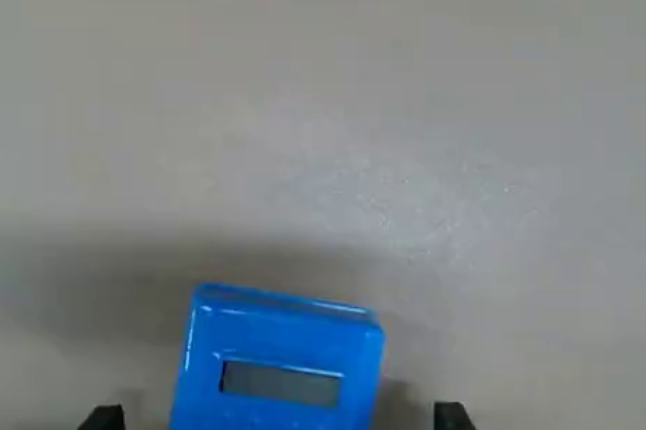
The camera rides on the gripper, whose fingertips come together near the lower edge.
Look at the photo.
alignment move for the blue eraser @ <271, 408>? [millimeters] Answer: 2 left, 8 up
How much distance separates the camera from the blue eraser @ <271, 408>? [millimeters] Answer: 138
